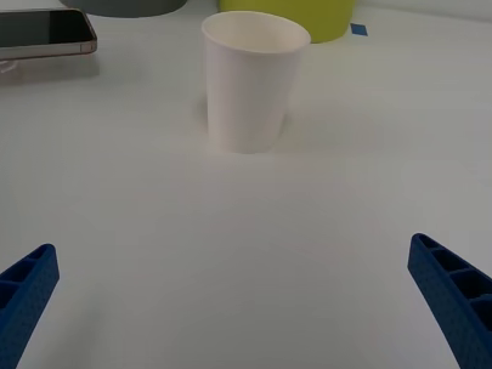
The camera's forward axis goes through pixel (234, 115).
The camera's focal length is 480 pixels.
Output the position of the dark smartphone relative to the camera: x, y, z in centimeters, axes x right, y down, z forward. Answer: (-17.4, -6.2, 37.2)
Tell me the coordinates of the white paper cup in the camera's frame of reference, where the axes are x right, y down, z forward, in centimeters. Answer: (1.2, -2.3, 29.3)
